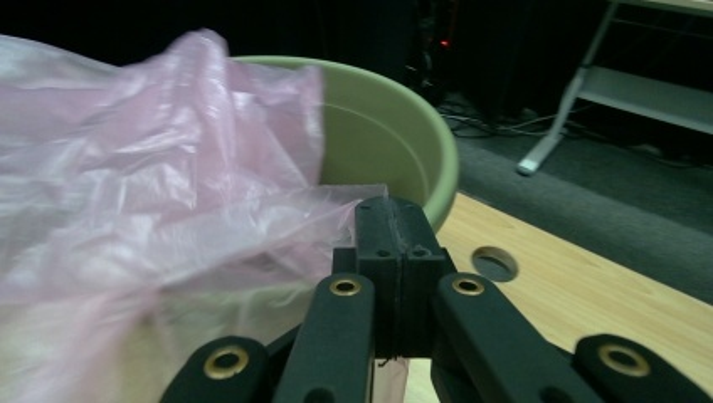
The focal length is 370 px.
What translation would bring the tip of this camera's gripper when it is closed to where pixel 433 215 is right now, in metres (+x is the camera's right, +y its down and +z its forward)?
(0.022, -0.001, 0.034)

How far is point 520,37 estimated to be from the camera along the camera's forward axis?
4.676ft

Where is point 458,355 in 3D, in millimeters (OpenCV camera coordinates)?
(17, 26, 60)

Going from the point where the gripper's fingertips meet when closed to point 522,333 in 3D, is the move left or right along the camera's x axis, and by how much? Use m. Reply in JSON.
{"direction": "right", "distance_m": 0.017}

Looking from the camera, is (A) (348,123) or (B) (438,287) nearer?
(B) (438,287)

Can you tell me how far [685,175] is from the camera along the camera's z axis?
5.411 ft

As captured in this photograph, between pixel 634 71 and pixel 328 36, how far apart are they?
1.366 metres

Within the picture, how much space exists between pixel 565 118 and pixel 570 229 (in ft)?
2.042

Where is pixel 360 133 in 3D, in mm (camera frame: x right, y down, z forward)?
(4, -51, 275)

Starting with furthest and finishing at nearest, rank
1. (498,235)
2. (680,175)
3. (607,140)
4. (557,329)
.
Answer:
(607,140), (680,175), (498,235), (557,329)

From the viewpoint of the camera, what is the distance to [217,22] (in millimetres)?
1272

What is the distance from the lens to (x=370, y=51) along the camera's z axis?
1.556 m

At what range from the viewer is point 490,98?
167.2 cm

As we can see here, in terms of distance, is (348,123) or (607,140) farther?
(607,140)

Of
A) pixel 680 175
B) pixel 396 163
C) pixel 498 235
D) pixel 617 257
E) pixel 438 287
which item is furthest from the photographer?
pixel 680 175

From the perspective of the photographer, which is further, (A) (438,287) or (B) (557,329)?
(B) (557,329)

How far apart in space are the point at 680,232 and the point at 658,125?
64.5 cm

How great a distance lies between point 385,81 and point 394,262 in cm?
19.7

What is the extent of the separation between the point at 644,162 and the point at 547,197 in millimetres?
642

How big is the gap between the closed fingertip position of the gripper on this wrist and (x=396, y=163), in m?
0.147

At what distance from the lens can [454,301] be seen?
0.214 feet

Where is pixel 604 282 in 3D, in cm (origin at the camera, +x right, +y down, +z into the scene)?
(25.7, 8.4, 37.5)

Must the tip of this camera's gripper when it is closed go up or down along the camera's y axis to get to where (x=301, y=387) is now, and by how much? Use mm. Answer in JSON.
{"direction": "down", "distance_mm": 18}

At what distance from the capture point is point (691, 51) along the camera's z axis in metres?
1.462

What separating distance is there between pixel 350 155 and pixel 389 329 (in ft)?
0.718

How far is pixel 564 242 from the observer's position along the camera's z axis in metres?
0.416

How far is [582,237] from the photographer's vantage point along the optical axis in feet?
4.403
